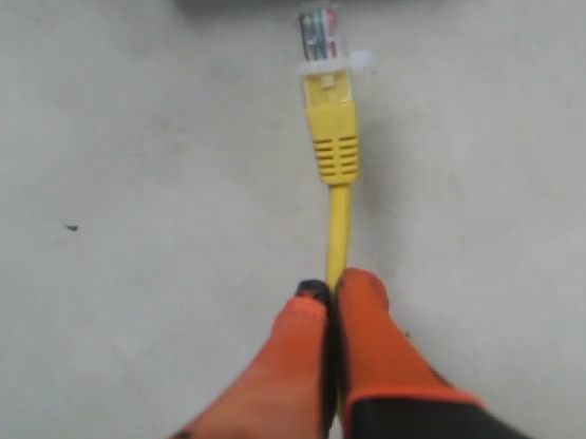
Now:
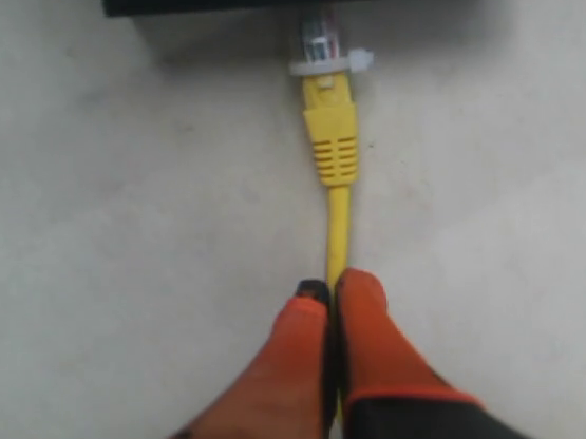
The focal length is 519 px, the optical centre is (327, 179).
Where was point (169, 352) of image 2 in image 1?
[222, 250]
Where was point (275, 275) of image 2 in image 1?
[303, 178]
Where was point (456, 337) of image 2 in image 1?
[486, 236]
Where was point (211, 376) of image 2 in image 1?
[259, 272]
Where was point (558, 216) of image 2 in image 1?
[575, 106]
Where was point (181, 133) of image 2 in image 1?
[212, 55]
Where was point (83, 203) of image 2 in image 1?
[144, 119]
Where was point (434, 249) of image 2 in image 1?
[450, 147]
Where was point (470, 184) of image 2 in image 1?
[476, 80]
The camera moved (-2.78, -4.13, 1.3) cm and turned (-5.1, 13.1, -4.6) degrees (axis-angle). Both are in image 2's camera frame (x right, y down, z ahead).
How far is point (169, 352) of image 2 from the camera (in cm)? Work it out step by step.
Match in image 1: (222, 250)
Lens distortion: small
With the camera's turn undone = (222, 250) rotated by (5.1, -13.1, 4.6) degrees = (87, 193)
Disparity in y = 193 − 352 = -159 px
Pixels from centre = 193 − 179 = 14 px
Depth = (focal length × move down − pixels from centre × move ahead) / disparity = (519 × (-4.13) − 14 × 1.3) / (-159) = (-2143.47 − 18.2) / (-159) = -2161.67 / (-159) = 13.6 cm
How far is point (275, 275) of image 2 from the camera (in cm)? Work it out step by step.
Match in image 1: (303, 178)
Lens distortion: small
With the camera's turn undone = (303, 178) rotated by (5.1, -13.1, 4.6) degrees = (182, 124)
Disparity in y = 124 − 275 = -151 px
Pixels from centre = 124 − 179 = -55 px
Depth = (focal length × move down − pixels from centre × move ahead) / disparity = (519 × (-4.13) − (-55) × 1.3) / (-151) = (-2143.47 − (-71.5)) / (-151) = -2071.97 / (-151) = 13.7 cm
